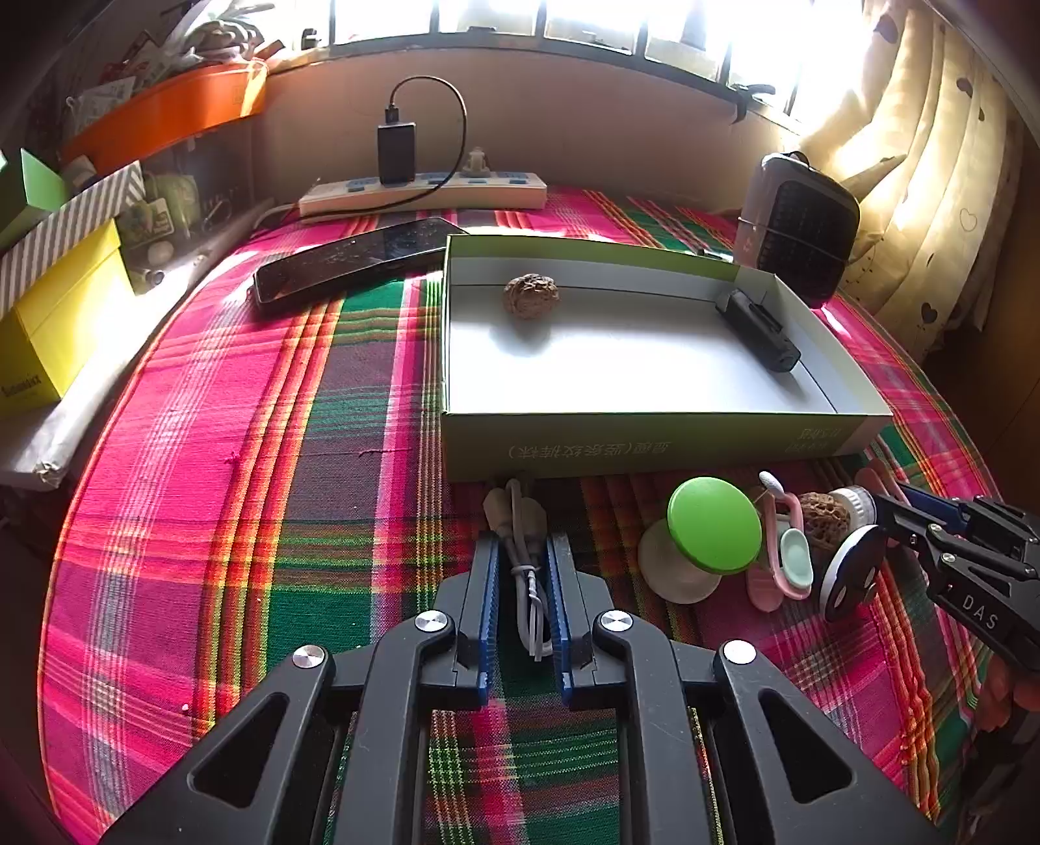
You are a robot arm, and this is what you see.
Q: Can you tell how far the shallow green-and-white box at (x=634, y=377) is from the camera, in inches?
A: ~7.6 inches
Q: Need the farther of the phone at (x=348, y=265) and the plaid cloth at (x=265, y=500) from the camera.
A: the phone
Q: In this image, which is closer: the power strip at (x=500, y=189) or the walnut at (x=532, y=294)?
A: the walnut
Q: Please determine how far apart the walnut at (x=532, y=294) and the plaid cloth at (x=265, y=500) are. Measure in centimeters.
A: ~15.8 centimeters
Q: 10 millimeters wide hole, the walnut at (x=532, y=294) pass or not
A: no
